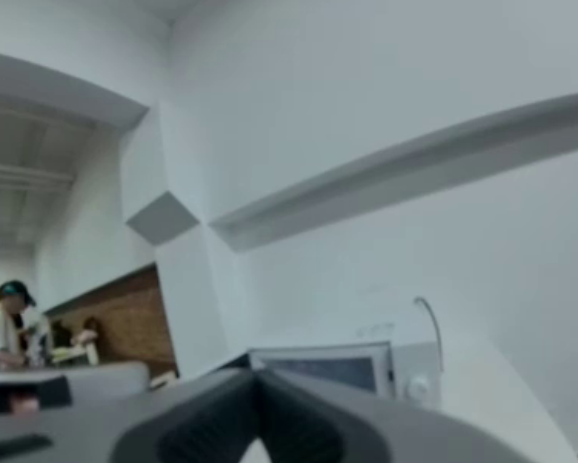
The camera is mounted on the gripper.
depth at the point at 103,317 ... 1.80 metres
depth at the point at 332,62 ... 0.81 metres
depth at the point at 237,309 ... 0.99 metres
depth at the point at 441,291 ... 0.74 metres
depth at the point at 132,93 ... 0.94 metres
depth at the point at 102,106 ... 0.88 metres
